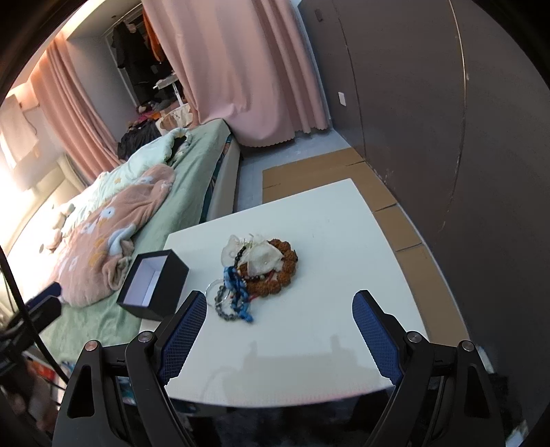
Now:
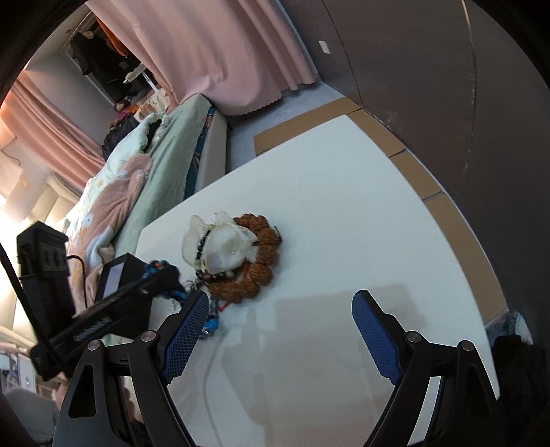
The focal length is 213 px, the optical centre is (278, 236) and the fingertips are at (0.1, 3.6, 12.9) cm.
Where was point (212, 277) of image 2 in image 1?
[250, 278]
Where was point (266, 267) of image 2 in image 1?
[288, 274]
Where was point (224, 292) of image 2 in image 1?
[258, 287]
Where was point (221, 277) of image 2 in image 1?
[256, 279]
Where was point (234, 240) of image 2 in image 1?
[269, 254]
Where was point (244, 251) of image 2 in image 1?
[274, 263]
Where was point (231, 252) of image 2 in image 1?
[265, 263]
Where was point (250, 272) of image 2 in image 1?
[277, 276]
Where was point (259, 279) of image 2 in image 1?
[284, 280]
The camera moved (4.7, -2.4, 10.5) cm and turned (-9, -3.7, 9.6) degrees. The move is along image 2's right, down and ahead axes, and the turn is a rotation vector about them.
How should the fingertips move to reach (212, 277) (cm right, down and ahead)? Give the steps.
Same point in image 1: (250, 278)
Lens distortion: small
Corrected for the turn = (250, 278) rotated by (9, 3.7, -9.6) degrees = (269, 247)
Parallax in x = 269 - 212 = 57 px
Pixels from centre = 269 - 278 = -9 px
Depth = (focal length * move right - pixels from centre * move ahead) / parallax = (213 * 4.7 - (-9) * 10.5) / 57 = (1001.1 - (-94.5)) / 57 = 1095.6 / 57 = 19.2 cm
Right of the camera ~ -6.2 cm
Down from the camera ~ 3.9 cm
Offset = (right, down, depth) - fingertips = (-6.2, 3.9, 19.2) - (0.1, 3.6, 12.9) = (-6.3, 0.3, 6.3) cm
Would the fingertips close on that exact spot? no
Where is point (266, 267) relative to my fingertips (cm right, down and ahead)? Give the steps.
Same point in image 1: (288, 274)
Lens distortion: small
Corrected for the turn = (288, 274) rotated by (9, 3.7, -9.6) degrees = (305, 237)
Parallax in x = 305 - 266 = 39 px
Pixels from centre = 305 - 278 = 27 px
Depth = (focal length * move right - pixels from centre * move ahead) / parallax = (213 * 4.7 - 27 * 10.5) / 39 = (1001.1 - 283.5) / 39 = 717.6 / 39 = 18.4 cm
Right of the camera = (x - centre x) * depth / focal length = (266 - 278) * 18.4 / 213 = -1.0 cm
Down from the camera = (y - centre y) * depth / focal length = (267 - 236) * 18.4 / 213 = 2.7 cm
Offset = (right, down, depth) - fingertips = (-1.0, 2.7, 18.4) - (0.1, 3.6, 12.9) = (-1.1, -0.9, 5.5) cm
Would the fingertips close on that exact spot? no
